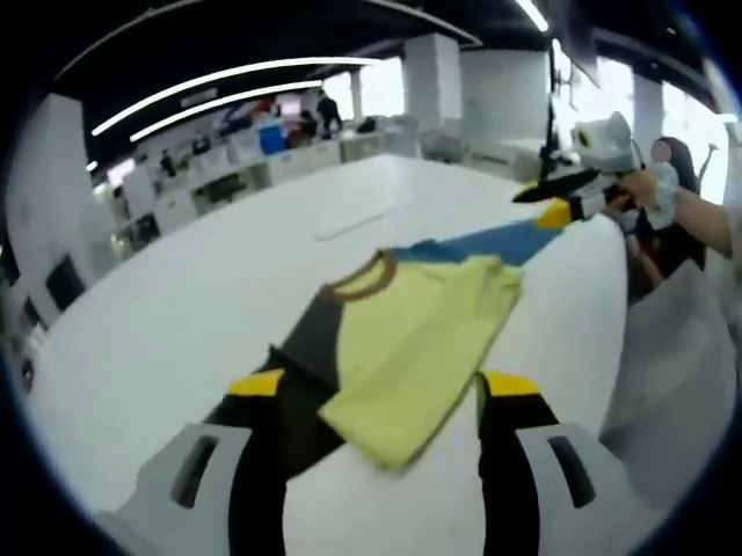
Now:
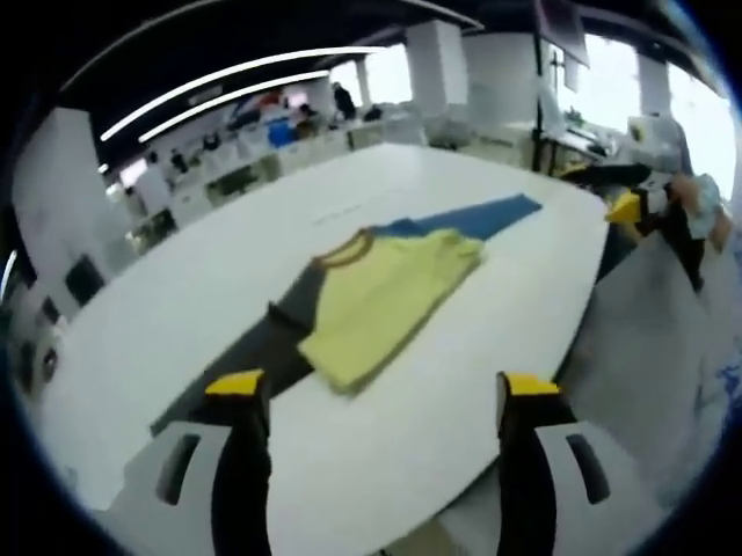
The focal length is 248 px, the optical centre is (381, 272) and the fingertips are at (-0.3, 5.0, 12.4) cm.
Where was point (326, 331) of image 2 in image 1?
[355, 392]
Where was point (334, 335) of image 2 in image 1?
[367, 396]
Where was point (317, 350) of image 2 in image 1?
[347, 417]
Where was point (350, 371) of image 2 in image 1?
[394, 443]
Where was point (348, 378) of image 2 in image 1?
[391, 452]
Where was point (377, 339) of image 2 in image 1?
[424, 400]
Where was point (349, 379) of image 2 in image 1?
[393, 454]
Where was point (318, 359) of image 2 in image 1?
[350, 431]
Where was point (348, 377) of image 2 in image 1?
[391, 450]
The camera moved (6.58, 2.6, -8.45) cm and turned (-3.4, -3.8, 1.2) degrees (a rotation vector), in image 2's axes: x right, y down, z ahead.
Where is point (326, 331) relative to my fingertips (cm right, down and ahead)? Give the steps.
Match in image 1: (355, 392)
Lens distortion: small
Without the rotation = (355, 392) rotated by (3.4, 3.8, -1.2) degrees = (374, 374)
Disparity in x = 374 - 326 = 48 px
Pixels from centre = 374 - 381 = -7 px
Depth = (focal length * move right - pixels from centre * move ahead) / disparity = (248 * 6.58 - (-7) * (-8.45)) / 48 = (1631.84 - 59.15) / 48 = 1572.69 / 48 = 32.8 cm
Right of the camera ≈ -7.5 cm
Down from the camera ≈ 8.2 cm
Offset = (right, down, depth) - fingertips = (-7.5, 8.2, 32.8) - (-0.3, 5.0, 12.4) = (-7.2, 3.2, 20.4) cm
Between the fingers? no
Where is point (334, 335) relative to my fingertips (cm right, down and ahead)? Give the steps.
Match in image 1: (367, 396)
Lens distortion: small
Without the rotation = (367, 396) rotated by (3.4, 3.8, -1.2) degrees = (386, 378)
Disparity in x = 386 - 334 = 52 px
Pixels from centre = 386 - 381 = 5 px
Depth = (focal length * move right - pixels from centre * move ahead) / disparity = (248 * 6.58 - 5 * (-8.45)) / 52 = (1631.84 - (-42.25)) / 52 = 1674.09 / 52 = 32.2 cm
Right of the camera ≈ -6.3 cm
Down from the camera ≈ 8.5 cm
Offset = (right, down, depth) - fingertips = (-6.3, 8.5, 32.2) - (-0.3, 5.0, 12.4) = (-6.0, 3.5, 19.8) cm
Between the fingers? no
